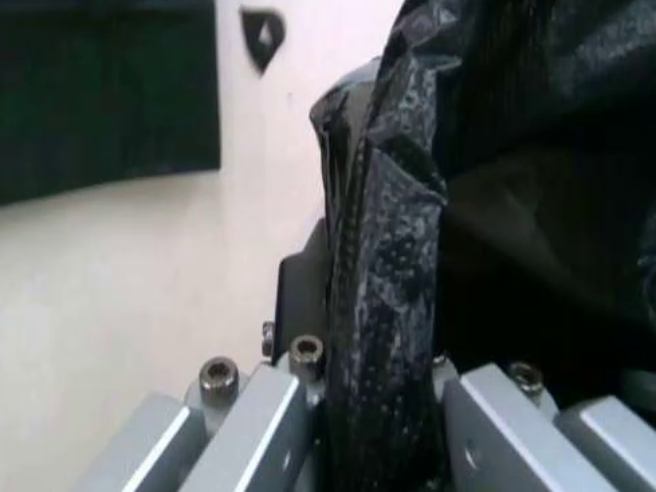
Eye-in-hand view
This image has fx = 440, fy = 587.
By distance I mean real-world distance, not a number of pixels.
Euclidean pixel x=318, y=2–pixel x=71, y=357 = 382mm.
pixel x=223, y=291 camera range = 517mm.
pixel x=297, y=187 depth from viewpoint = 520mm.
